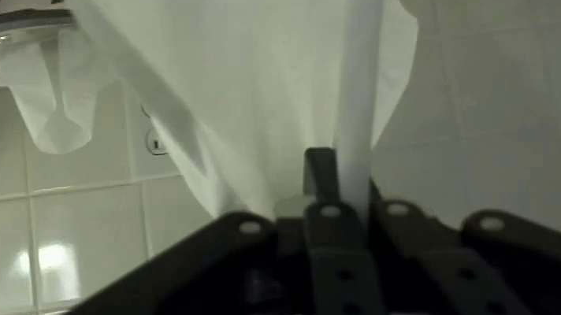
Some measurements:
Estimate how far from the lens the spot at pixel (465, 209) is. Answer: roughly 25.1 inches
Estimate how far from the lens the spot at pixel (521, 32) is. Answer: roughly 25.5 inches
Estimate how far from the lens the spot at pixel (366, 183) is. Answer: roughly 5.5 inches
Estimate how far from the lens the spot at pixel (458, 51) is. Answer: roughly 25.2 inches
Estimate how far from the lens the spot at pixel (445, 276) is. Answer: roughly 3.9 inches
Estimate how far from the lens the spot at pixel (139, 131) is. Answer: roughly 23.1 inches
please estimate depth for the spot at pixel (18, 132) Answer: roughly 22.7 inches
